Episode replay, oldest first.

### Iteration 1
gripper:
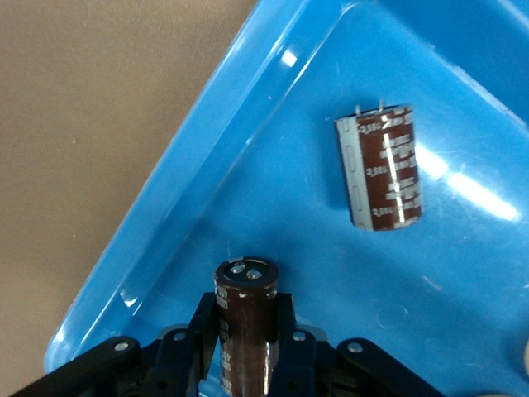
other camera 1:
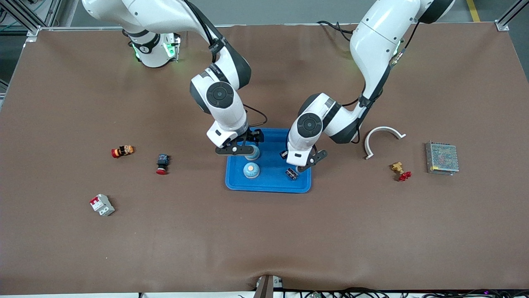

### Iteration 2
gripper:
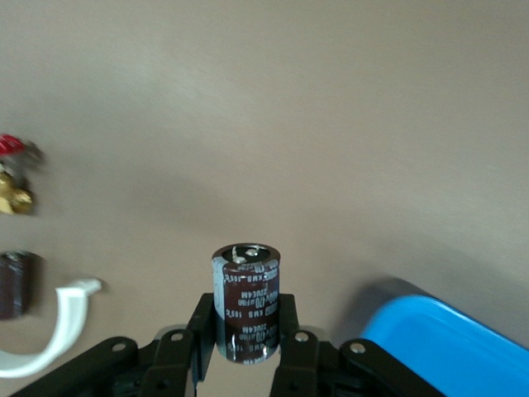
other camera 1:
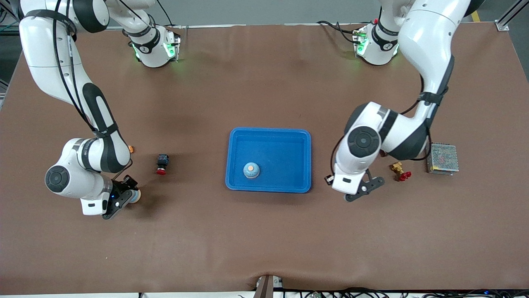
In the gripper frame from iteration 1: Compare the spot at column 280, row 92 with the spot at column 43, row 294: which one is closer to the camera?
The spot at column 280, row 92.
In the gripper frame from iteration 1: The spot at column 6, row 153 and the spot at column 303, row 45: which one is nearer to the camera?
The spot at column 303, row 45.
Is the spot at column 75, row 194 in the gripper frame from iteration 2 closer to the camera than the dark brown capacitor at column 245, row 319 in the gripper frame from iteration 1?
No.
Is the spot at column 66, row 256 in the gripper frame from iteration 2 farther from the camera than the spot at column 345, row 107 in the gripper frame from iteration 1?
Yes.
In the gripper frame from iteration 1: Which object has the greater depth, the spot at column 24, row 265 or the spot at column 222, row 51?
The spot at column 24, row 265.
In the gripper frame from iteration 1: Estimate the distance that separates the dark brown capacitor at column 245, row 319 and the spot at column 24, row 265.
About 13.0 centimetres.
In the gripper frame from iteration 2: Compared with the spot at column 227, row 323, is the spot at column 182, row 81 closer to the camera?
No.
